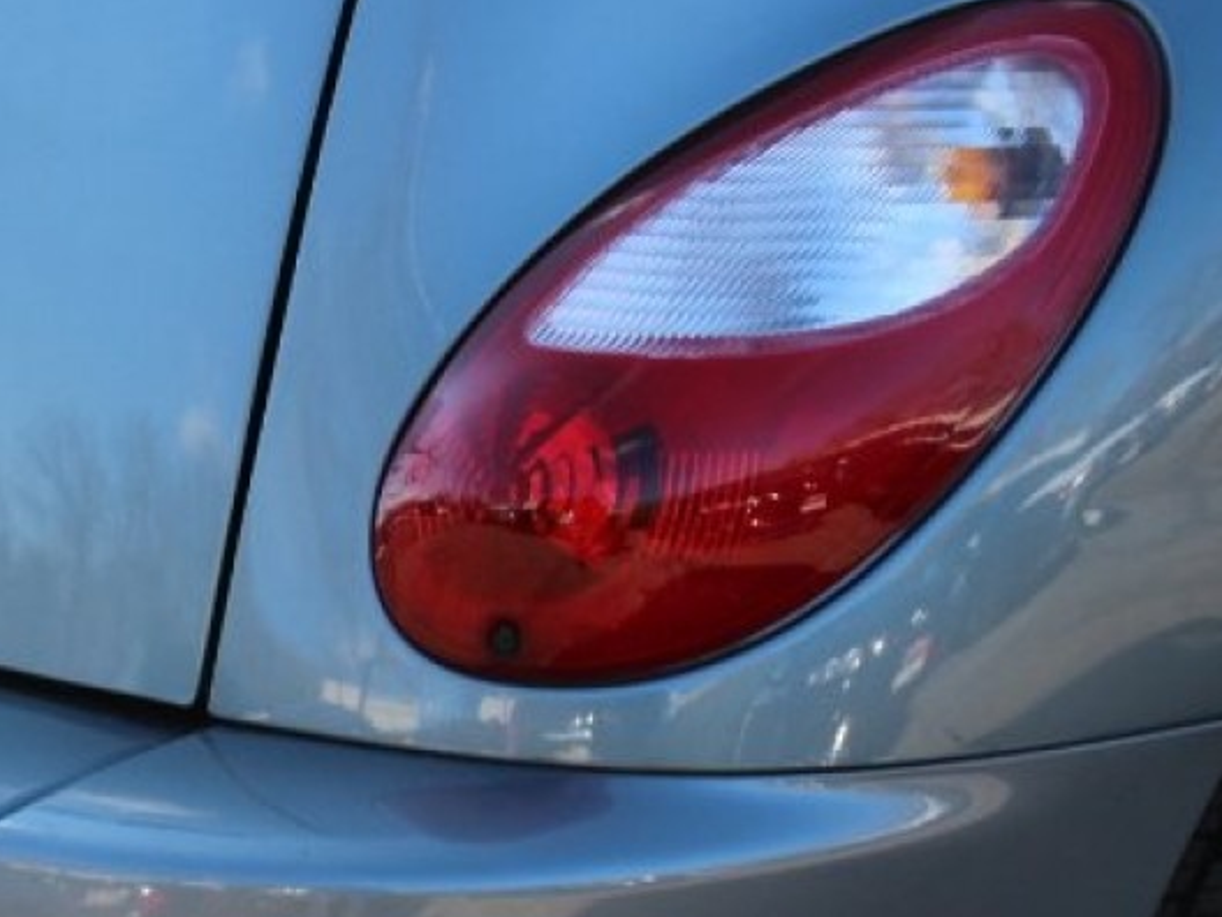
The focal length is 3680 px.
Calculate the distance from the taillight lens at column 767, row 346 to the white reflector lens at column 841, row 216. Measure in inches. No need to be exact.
Looks like 2 inches.

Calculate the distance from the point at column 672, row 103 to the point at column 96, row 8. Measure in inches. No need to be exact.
Looks like 10 inches.

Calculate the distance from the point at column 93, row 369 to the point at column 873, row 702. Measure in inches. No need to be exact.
Looks like 13 inches.

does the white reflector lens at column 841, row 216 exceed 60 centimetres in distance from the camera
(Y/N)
Y

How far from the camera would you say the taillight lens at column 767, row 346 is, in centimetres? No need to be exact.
It's 142 centimetres away.

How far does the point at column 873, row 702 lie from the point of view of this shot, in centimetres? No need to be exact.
Somewhere near 142 centimetres.

